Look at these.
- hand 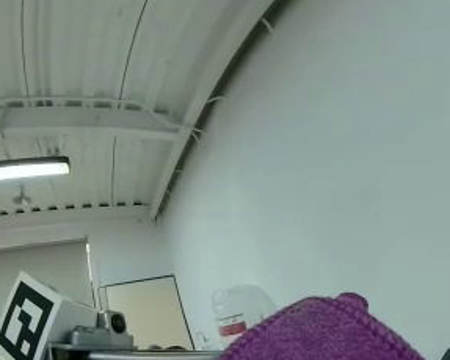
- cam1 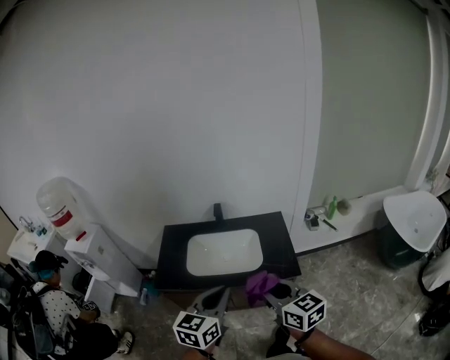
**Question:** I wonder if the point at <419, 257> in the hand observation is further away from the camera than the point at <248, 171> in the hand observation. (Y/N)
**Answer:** N

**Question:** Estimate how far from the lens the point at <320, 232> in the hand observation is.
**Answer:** 36.1 inches

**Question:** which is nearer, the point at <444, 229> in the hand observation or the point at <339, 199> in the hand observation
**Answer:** the point at <444, 229> in the hand observation

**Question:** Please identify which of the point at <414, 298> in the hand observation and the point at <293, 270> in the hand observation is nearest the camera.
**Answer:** the point at <414, 298> in the hand observation

